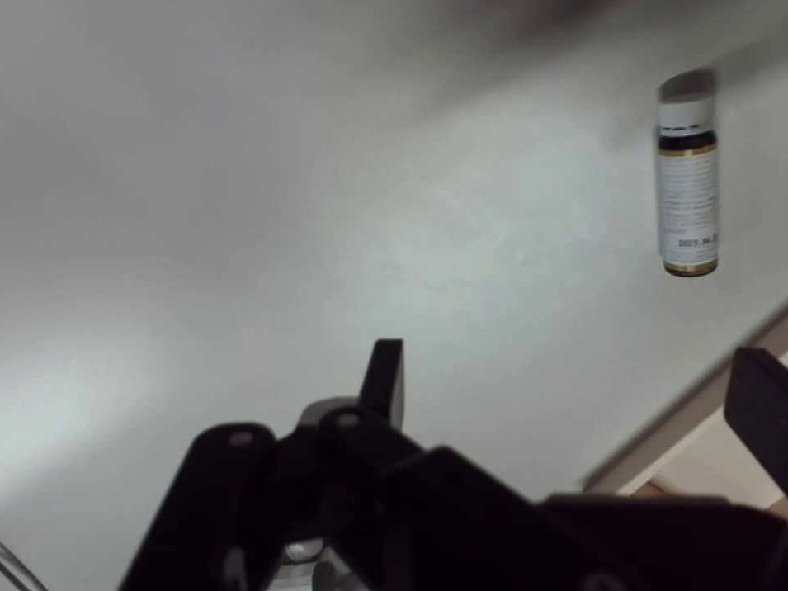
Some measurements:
the loose white bottle at column 687, row 208 maximum length: 9.0 cm
camera range to the table at column 253, row 160: 30.2 cm
lens-to-loose white bottle at column 687, row 208 distance: 27.1 cm
